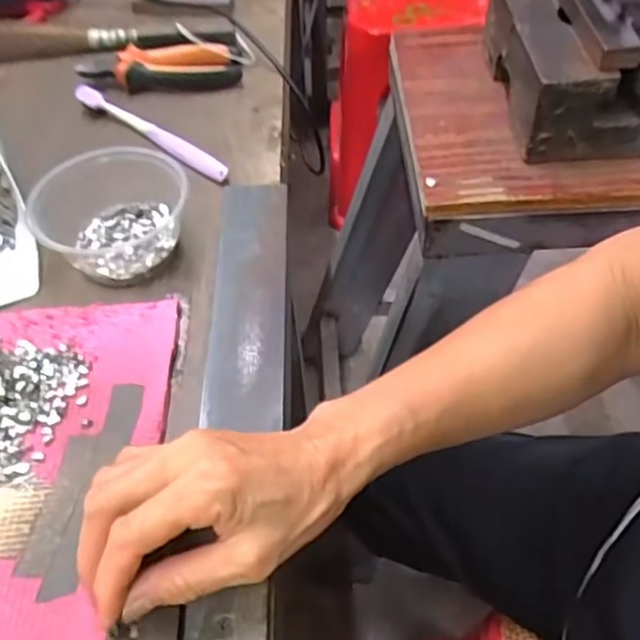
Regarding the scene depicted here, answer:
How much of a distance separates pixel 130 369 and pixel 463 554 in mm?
344

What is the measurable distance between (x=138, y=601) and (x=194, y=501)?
0.184 feet

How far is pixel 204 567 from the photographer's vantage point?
28.6cm

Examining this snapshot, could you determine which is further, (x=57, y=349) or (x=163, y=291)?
(x=163, y=291)

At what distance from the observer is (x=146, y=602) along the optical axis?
11.30 inches

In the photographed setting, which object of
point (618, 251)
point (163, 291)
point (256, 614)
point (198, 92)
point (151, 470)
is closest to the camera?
point (151, 470)

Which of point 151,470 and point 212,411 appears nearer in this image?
point 151,470

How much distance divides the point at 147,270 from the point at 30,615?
228 mm

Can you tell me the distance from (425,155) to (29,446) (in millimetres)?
408

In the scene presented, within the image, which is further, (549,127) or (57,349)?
(549,127)

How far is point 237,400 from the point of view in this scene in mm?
391

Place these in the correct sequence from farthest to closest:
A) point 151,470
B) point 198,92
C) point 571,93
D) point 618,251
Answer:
point 198,92, point 571,93, point 618,251, point 151,470

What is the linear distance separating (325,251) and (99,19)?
0.792 meters

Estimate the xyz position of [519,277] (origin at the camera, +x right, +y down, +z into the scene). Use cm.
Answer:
(19.0, -4.0, 62.2)

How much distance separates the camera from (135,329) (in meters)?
0.423

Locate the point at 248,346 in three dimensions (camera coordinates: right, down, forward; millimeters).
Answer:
(-46, 17, 414)

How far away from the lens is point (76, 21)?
741 mm

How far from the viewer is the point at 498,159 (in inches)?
23.00

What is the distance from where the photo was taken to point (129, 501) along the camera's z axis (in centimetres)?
28.3

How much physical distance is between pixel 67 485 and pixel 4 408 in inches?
2.55

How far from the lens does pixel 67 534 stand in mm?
337

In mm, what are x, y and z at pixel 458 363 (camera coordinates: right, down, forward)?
(76, 24, 358)

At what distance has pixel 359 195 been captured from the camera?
911mm
